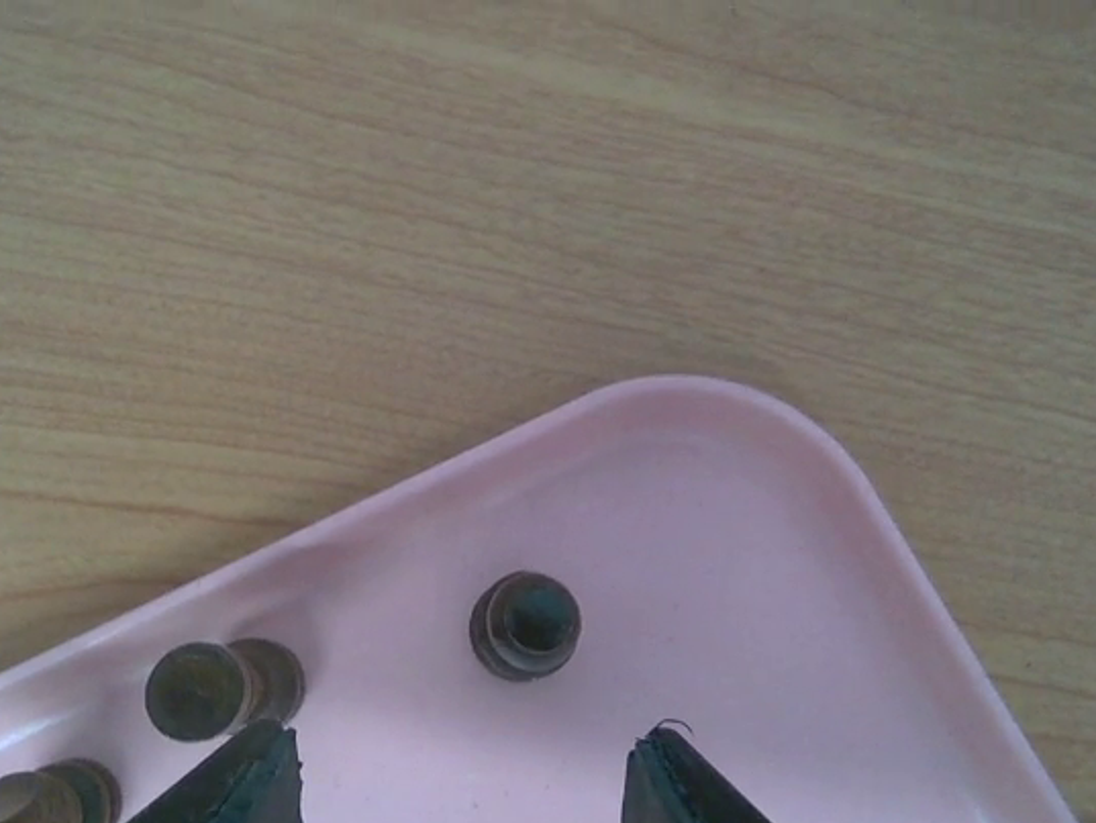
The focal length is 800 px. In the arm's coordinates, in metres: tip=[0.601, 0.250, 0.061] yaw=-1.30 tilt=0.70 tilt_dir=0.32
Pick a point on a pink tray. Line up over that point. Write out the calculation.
Pink tray: pixel (760, 607)
Going straight down, the gripper lands at: (479, 748)
Gap right in the image ~ 0.048 m
Gap up in the image ~ 0.024 m
Image right, in the arm's axes = (cos(yaw), sin(yaw)) = (cos(-1.30), sin(-1.30)) = (0.267, -0.964)
Image up, in the arm's axes = (-sin(yaw), cos(yaw)) = (0.964, 0.267)
Move = gap right * image right + gap up * image up = 0.048 * (0.267, -0.964) + 0.024 * (0.964, 0.267) = (0.036, -0.040) m
Goal = tip + move = (0.601, 0.250) + (0.036, -0.040) = (0.637, 0.210) m
Distance to move = sqrt(0.036**2 + (-0.040)**2) = 0.054 m
Lined up to begin with (within 0.02 m)? 0.054 >= 0.02, so no
